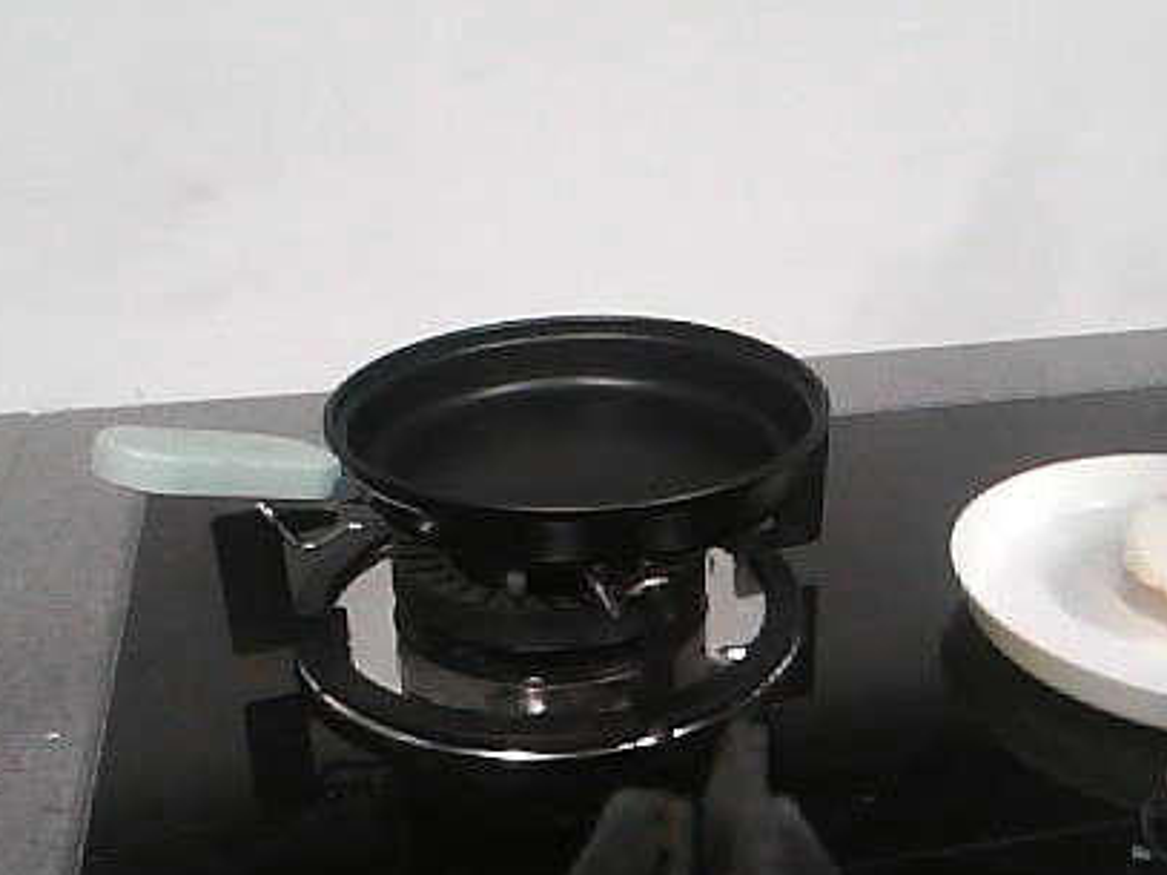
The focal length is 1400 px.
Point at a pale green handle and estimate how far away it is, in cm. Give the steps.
Location: (170, 463)
Opposite edges: (92, 457), (338, 471)
Size in pixels = √((338 - 92)² + (471 - 457)²) = 246 px
True size ≈ 6.3 cm
Depth = focal length × true size / size in pixels = 1400 × 6.3 / 246 = 35.9 cm
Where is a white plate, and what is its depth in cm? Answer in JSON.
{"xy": [1036, 549], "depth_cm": 54.8}
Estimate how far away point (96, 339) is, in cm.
68.3
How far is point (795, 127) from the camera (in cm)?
72.9
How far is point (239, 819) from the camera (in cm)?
40.4
